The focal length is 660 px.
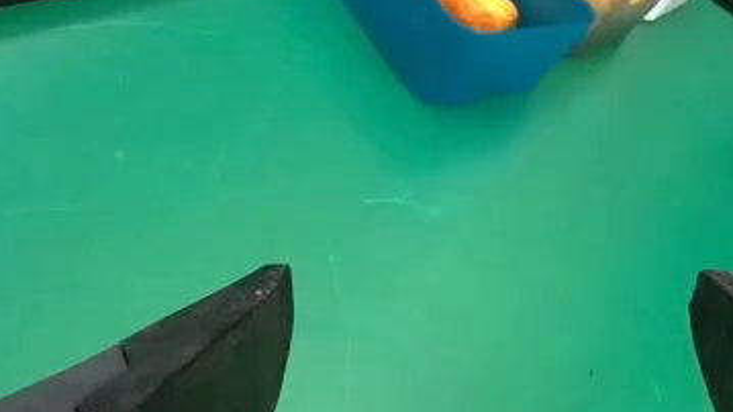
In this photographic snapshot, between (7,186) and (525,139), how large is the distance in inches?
11.51

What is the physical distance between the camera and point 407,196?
36.2 centimetres

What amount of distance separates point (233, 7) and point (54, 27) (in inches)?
4.06

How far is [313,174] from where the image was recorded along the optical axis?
13.78 inches

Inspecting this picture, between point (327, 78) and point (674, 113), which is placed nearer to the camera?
point (327, 78)

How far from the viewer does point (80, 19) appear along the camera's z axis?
14.24 inches

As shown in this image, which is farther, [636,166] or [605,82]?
[605,82]

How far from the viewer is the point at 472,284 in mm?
340

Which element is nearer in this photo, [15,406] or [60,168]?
[15,406]

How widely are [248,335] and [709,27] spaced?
0.68 m

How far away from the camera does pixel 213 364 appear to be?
86 millimetres

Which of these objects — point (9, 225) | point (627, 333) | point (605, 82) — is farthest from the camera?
point (605, 82)

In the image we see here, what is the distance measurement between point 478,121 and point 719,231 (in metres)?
0.18

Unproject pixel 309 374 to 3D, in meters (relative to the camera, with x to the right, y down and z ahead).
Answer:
(-0.024, 0.071, 0.284)

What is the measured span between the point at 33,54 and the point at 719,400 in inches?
13.50

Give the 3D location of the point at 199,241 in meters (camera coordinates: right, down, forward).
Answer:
(-0.075, 0.016, 0.305)

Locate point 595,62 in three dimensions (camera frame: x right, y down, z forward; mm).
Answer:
(185, -116, 519)

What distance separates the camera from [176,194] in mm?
316

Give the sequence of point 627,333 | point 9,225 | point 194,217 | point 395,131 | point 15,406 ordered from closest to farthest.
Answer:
point 15,406, point 9,225, point 194,217, point 627,333, point 395,131

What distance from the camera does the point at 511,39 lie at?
0.38 meters

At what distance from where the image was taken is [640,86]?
0.52 meters

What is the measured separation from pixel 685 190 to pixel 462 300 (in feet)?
0.72

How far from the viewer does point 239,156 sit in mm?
342
